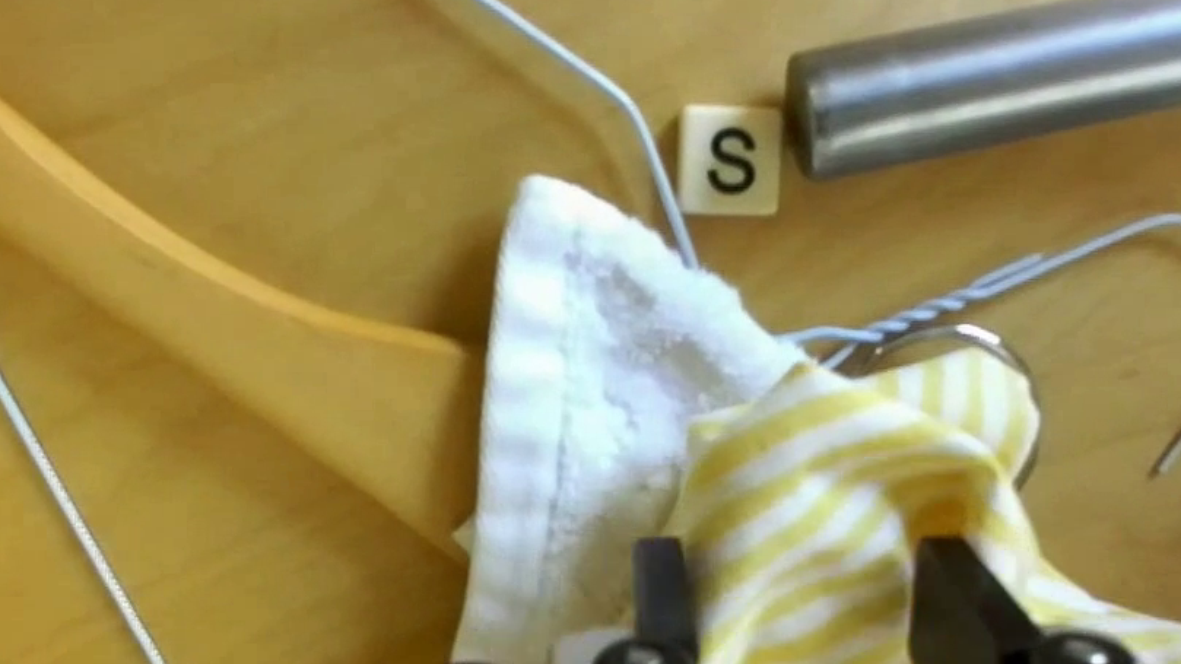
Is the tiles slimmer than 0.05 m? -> yep
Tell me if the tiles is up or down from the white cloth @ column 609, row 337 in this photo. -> up
